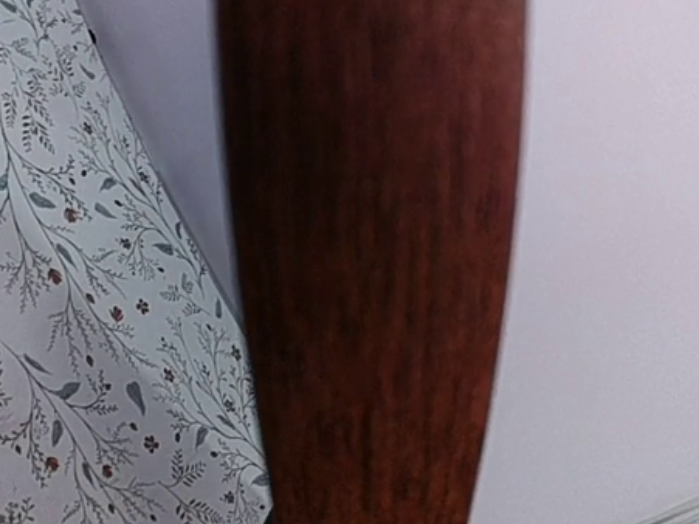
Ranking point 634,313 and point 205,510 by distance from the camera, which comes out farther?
point 634,313
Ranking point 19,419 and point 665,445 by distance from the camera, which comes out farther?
point 665,445
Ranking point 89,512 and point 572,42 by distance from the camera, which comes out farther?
point 572,42
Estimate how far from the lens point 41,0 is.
approximately 52 cm
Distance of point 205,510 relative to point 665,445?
approximately 58 cm
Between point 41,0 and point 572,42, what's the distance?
approximately 64 cm
